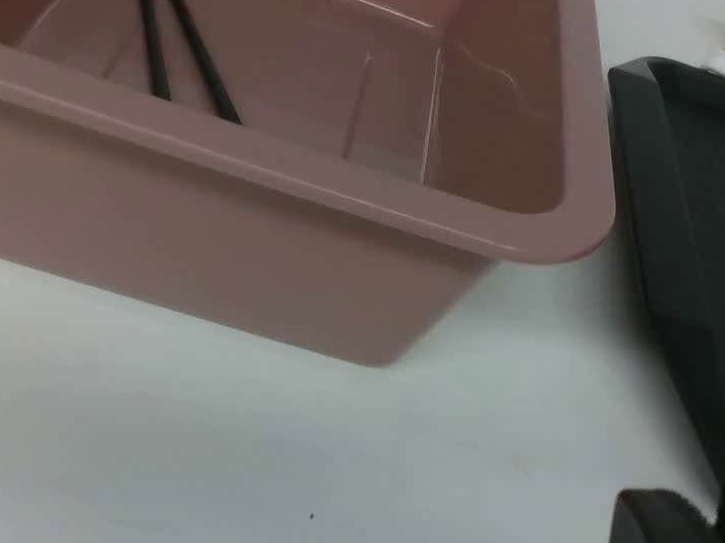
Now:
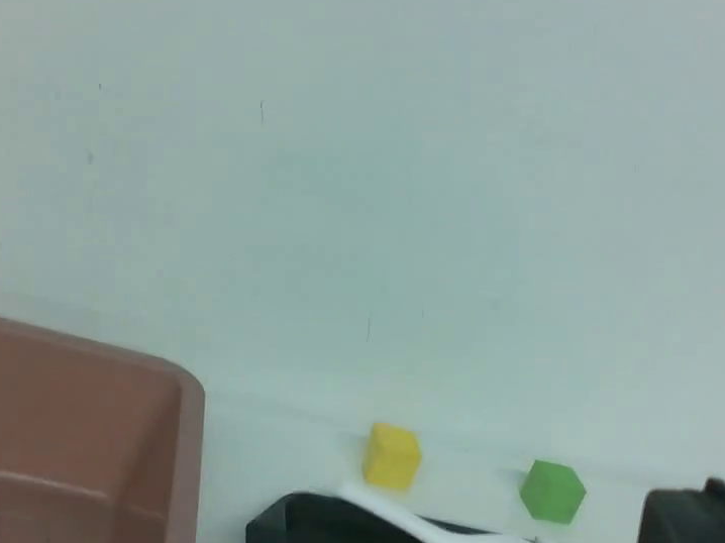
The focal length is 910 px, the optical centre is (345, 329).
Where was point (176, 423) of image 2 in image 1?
out of view
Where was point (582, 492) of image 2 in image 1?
out of view
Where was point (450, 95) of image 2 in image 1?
out of view
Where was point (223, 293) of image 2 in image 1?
out of view
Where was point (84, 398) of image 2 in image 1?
out of view
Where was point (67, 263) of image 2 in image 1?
out of view
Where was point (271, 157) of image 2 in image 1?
out of view
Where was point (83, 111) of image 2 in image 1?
out of view
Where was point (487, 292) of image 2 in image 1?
out of view
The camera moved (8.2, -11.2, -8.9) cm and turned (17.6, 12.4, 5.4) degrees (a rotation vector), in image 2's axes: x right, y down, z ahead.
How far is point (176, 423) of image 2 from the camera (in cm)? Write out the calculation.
Same point in image 1: out of view, so can't triangulate
Depth by eye ≈ 51.8 cm
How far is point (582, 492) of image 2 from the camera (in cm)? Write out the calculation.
Same point in image 1: out of view, so can't triangulate
Depth by eye ≈ 73.5 cm
